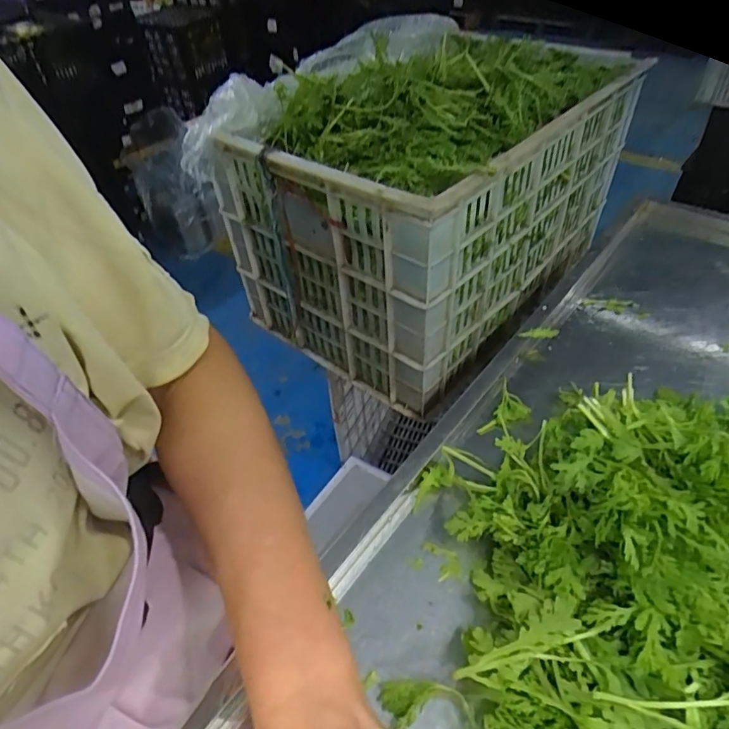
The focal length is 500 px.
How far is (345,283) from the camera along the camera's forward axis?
0.744 metres

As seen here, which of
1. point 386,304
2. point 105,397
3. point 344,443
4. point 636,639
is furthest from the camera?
point 344,443

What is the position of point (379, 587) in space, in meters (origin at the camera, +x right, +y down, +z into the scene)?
(0.012, 0.187, 0.423)

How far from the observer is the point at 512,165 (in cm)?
62.2

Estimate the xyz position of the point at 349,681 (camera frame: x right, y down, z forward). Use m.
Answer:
(-0.007, 0.140, 0.223)

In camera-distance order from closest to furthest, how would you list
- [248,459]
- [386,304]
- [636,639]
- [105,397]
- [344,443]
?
[105,397] < [248,459] < [636,639] < [386,304] < [344,443]

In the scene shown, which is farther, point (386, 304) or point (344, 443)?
point (344, 443)

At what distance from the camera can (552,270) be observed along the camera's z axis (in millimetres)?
982

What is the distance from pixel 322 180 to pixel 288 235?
144mm

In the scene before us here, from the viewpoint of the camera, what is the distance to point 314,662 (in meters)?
0.221

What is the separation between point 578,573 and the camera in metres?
0.362

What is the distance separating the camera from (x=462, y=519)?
16.84 inches

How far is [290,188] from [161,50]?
2.127 m

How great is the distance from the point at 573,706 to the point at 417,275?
1.536 ft

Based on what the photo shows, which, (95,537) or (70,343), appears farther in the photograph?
(95,537)

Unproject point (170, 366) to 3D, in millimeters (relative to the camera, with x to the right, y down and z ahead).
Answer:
(-109, 1, 282)

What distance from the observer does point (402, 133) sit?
77.4 centimetres

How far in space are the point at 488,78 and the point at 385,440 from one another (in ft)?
3.252

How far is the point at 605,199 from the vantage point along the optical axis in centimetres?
104.8

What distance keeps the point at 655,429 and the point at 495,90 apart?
583 mm

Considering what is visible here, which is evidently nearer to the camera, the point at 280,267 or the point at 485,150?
the point at 485,150

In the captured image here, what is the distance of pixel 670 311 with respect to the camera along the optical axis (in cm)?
64.4

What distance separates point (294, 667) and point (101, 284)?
0.650 ft
